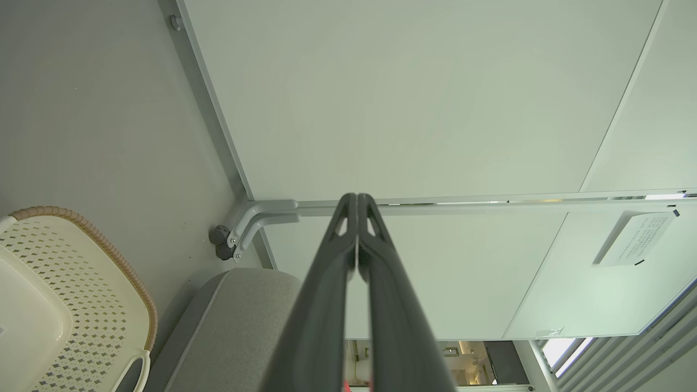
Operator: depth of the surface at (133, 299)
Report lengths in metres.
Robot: Its depth is about 0.412 metres.
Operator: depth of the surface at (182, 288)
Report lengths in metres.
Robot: Its depth is about 0.701 metres.
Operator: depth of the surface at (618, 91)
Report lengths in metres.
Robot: Its depth is about 0.683 metres.
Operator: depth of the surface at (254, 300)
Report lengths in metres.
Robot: Its depth is about 0.652 metres.
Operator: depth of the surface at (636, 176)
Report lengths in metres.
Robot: Its depth is about 0.839 metres.
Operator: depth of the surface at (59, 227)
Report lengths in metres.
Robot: Its depth is about 0.317 metres.
